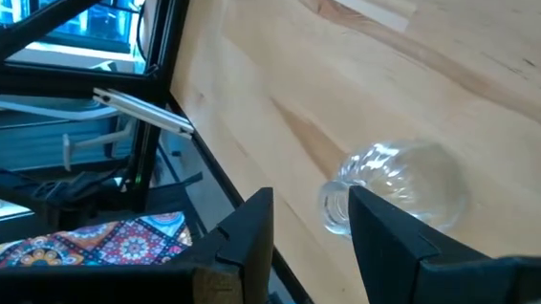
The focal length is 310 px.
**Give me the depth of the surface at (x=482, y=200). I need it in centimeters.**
17.1 cm

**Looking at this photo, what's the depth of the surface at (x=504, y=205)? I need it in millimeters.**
163 mm

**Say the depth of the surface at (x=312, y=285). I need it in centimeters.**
28.1 cm

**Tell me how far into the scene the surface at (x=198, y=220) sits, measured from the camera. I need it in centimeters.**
231.5 cm

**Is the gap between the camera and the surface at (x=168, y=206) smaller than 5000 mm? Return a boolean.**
true

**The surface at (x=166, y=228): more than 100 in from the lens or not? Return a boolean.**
false

